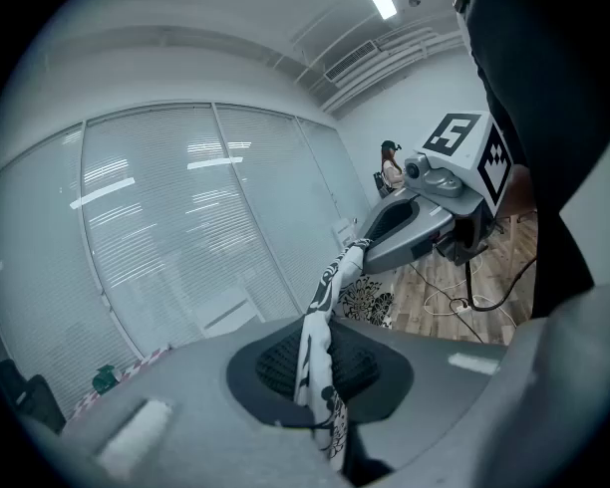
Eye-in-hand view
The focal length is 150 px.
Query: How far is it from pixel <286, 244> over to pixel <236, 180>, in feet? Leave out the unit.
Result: 2.1
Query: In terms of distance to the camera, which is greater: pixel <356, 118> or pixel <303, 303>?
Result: pixel <356, 118>
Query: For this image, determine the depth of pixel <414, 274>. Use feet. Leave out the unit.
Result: 4.7
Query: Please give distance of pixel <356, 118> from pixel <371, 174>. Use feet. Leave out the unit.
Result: 3.7
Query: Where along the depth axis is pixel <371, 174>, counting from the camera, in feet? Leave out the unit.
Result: 7.8
